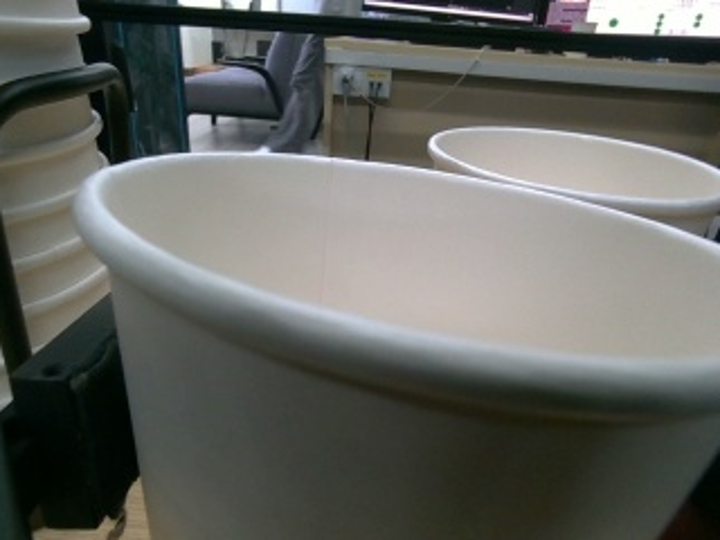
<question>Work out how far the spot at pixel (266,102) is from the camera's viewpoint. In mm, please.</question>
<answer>3118 millimetres</answer>
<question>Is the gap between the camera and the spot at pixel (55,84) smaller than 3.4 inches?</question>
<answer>No</answer>
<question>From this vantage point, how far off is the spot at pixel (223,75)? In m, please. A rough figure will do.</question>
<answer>3.07 metres</answer>
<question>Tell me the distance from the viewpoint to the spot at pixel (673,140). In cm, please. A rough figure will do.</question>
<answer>148 centimetres</answer>
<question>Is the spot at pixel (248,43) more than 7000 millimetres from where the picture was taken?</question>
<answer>No</answer>
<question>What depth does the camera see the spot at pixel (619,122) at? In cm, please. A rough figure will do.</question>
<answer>147 centimetres</answer>
